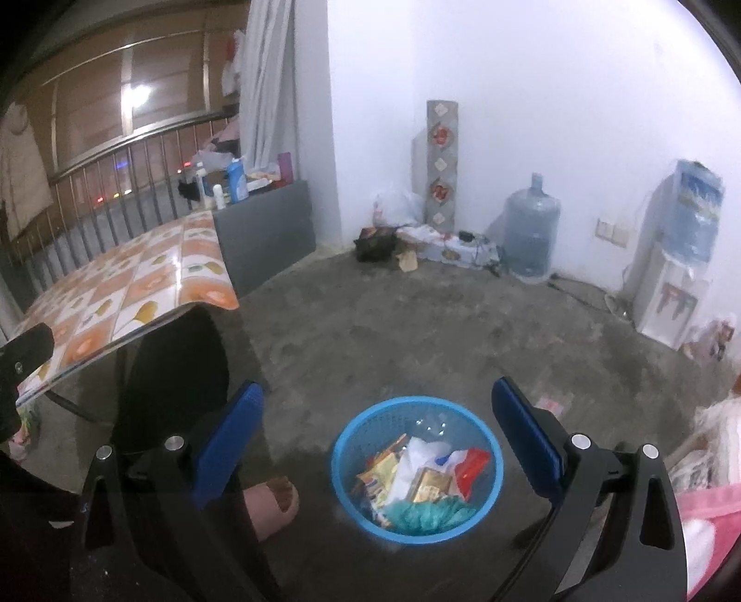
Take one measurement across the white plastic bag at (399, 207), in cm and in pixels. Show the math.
Actual size ≈ 25.8 cm
Endpoints: (373, 207), (423, 208)
Size in pixels = √((423 - 373)² + (208 - 207)²) = 50 px
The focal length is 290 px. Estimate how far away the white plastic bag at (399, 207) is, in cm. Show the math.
Distance from the camera = focal length × actual size / size in pixels = 290 × 25.8 / 50 = 149.6 cm
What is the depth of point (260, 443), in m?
0.549
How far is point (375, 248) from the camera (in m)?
1.226
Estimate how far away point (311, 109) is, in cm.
112.8
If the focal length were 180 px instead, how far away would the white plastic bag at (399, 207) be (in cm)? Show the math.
Distance from the camera = focal length × actual size / size in pixels = 180 × 25.8 / 50 = 92.9 cm
